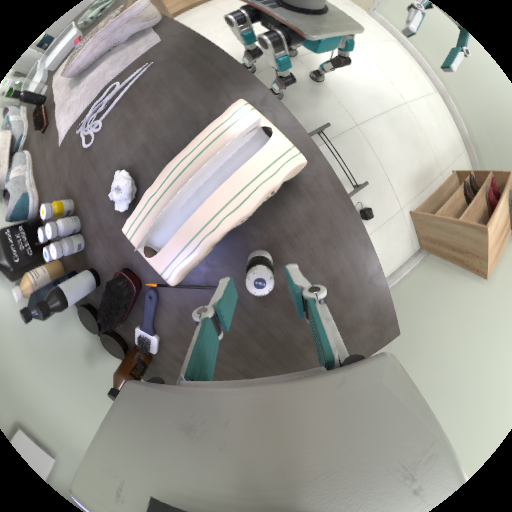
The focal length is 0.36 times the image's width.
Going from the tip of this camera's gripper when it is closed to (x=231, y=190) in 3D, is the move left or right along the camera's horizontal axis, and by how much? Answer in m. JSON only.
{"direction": "left", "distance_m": 0.027}

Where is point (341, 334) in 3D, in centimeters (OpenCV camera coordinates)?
(15.6, 14.3, 29.5)

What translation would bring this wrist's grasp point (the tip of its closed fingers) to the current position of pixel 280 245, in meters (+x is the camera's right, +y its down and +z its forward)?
(0.029, -0.046, 0.081)

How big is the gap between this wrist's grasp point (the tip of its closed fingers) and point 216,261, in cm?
11.0

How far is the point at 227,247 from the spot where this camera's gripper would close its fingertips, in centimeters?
10.3

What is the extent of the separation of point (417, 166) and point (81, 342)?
183.6 centimetres

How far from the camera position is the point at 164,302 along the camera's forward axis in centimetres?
28.2

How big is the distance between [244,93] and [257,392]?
30.3 centimetres

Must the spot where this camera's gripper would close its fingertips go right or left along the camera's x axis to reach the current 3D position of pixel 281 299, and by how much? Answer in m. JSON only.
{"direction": "right", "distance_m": 0.035}

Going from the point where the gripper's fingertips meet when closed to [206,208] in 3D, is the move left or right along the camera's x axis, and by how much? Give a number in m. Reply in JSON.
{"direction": "left", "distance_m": 0.053}

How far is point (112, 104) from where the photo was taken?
0.178 metres

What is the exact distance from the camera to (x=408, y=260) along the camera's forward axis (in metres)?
1.012

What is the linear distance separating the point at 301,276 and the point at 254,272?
2.01 inches

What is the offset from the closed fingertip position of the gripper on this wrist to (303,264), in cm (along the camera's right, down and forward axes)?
(6.3, -1.9, 8.8)

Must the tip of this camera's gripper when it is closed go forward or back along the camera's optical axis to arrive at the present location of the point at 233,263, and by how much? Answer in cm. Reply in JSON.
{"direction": "forward", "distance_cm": 9.0}

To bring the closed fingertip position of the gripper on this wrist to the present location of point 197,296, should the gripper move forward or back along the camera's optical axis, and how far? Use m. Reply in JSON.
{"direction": "forward", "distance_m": 0.106}

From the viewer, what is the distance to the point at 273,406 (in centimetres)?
3.6

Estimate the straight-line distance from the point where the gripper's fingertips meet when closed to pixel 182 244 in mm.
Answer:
93

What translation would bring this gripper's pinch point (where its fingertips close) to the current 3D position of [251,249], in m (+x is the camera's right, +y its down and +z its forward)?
(-0.010, -0.040, 0.084)

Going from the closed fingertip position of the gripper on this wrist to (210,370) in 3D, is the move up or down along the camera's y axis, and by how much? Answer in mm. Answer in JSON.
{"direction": "down", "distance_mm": 36}
